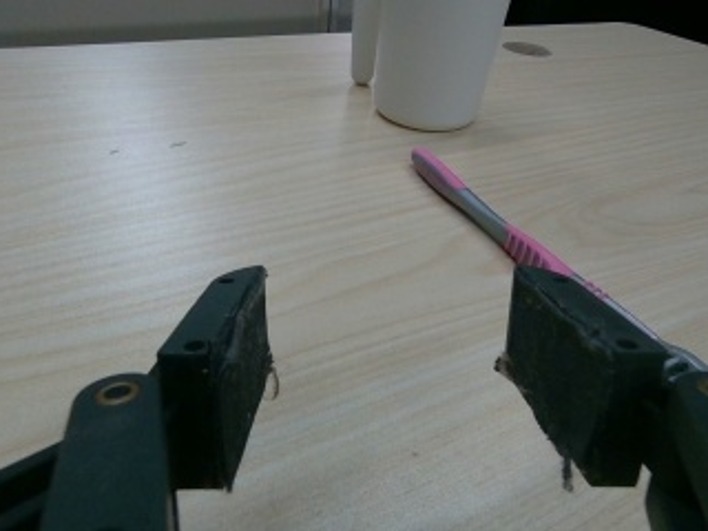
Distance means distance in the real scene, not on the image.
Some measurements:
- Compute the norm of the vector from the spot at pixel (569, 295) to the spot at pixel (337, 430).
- 79 mm
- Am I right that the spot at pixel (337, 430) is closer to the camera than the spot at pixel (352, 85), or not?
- yes
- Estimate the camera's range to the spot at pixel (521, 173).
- 270 mm
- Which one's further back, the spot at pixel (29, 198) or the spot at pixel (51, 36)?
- the spot at pixel (51, 36)
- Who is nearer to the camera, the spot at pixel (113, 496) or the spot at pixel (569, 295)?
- the spot at pixel (113, 496)
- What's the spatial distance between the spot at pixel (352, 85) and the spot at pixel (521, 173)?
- 154 mm
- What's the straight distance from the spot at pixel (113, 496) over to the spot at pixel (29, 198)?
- 207 mm
